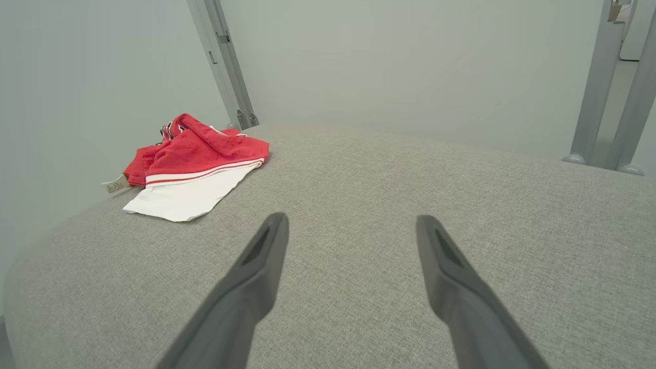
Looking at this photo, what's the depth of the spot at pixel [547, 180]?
314 mm
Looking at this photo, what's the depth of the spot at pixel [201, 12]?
945 mm
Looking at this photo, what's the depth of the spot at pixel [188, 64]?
932 mm
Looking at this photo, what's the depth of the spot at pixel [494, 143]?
669 mm
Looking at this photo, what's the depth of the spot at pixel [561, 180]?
311 mm
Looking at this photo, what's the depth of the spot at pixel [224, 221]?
349 mm
